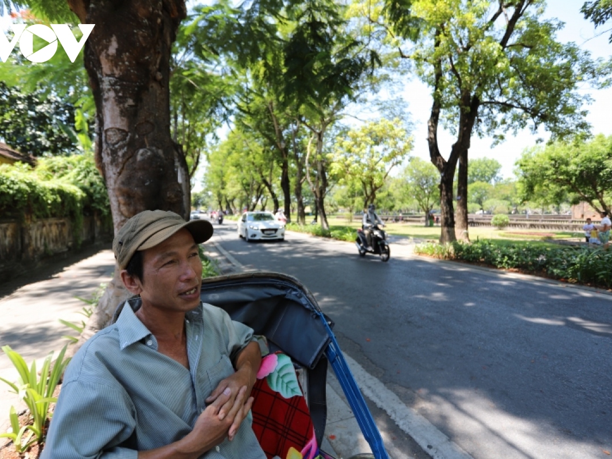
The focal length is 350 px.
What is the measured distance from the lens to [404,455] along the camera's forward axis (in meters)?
2.43

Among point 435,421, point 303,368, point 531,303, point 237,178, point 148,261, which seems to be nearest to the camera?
point 148,261

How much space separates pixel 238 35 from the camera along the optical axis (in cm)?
576

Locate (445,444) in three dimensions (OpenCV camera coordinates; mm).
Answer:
(992, 1531, 2528)

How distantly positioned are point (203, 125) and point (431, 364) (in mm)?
15141

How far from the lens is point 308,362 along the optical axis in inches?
73.6

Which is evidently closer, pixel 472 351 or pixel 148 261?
pixel 148 261

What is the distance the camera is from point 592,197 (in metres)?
21.5

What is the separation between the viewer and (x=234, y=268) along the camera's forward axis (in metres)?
9.66

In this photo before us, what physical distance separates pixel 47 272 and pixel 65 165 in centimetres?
828

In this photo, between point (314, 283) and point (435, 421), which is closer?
point (435, 421)

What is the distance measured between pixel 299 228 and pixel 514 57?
1629 centimetres

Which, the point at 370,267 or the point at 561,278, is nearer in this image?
the point at 561,278

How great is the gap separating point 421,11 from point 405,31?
4888 mm

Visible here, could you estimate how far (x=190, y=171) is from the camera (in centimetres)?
2294

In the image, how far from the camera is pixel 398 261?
425 inches

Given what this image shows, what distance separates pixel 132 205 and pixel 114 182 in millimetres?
277

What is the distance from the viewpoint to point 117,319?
1.43 meters

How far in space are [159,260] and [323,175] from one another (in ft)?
71.9

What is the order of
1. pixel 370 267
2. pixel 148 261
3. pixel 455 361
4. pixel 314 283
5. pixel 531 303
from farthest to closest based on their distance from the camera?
1. pixel 370 267
2. pixel 314 283
3. pixel 531 303
4. pixel 455 361
5. pixel 148 261

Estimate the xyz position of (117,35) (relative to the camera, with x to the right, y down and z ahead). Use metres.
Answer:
(-1.68, -1.72, 3.13)

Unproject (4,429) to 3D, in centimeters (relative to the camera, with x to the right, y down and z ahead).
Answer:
(-222, 147, 257)

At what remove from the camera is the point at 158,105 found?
3498 millimetres
